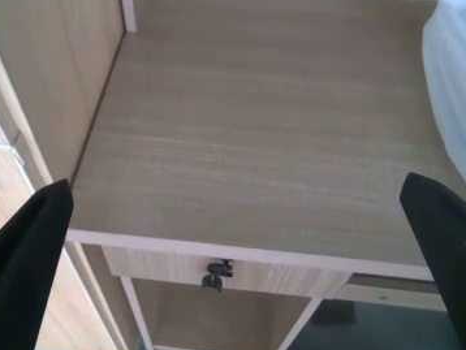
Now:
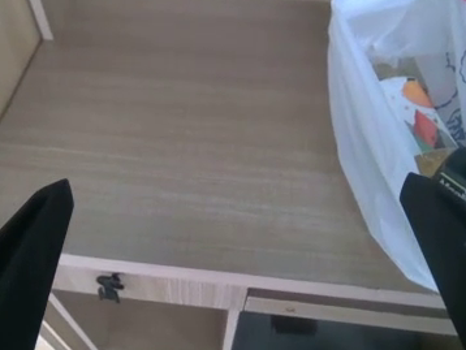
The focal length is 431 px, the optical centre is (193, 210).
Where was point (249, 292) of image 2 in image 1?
[352, 277]
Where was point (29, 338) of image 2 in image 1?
on the gripper
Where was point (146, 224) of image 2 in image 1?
[260, 212]
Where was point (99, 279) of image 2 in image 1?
[210, 266]
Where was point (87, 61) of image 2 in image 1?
[174, 53]
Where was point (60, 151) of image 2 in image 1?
[163, 141]
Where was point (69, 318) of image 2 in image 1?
[137, 310]
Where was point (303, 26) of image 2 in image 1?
[379, 21]
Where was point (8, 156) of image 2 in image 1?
[112, 146]
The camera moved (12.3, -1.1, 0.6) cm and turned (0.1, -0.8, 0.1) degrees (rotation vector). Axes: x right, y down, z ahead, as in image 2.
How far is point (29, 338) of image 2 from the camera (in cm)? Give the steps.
In image 1: it moves with the camera, so can't triangulate
Estimated depth ≈ 9.9 cm
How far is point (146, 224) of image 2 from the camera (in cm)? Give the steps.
In image 1: (260, 212)
Lens distortion: small
With the camera's turn undone = (260, 212) rotated by (-0.1, 0.8, -0.1) degrees = (266, 213)
Disparity in x = 266 − 146 = 120 px
Pixels from centre = 266 − 193 = 73 px
Depth = (focal length × move right − pixels from centre × move ahead) / disparity = (431 × 12.3 − 73 × 0.6) / 120 = (5301.3 − 43.8) / 120 = 5257.5 / 120 = 43.8 cm
